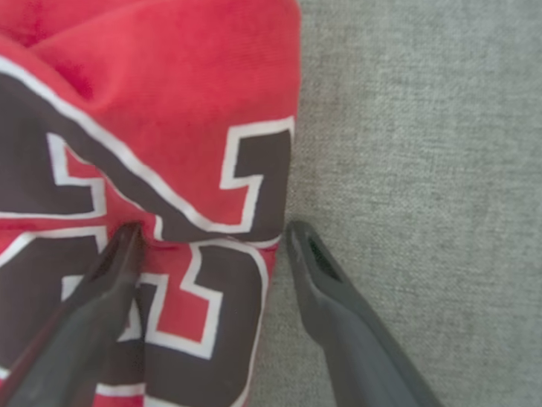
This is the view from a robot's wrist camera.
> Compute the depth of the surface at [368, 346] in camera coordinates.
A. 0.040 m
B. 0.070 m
B
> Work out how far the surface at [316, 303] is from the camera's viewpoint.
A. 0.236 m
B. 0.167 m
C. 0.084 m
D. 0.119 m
C
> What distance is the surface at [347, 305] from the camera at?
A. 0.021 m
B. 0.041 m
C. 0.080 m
C
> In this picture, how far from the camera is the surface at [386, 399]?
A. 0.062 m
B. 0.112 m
A
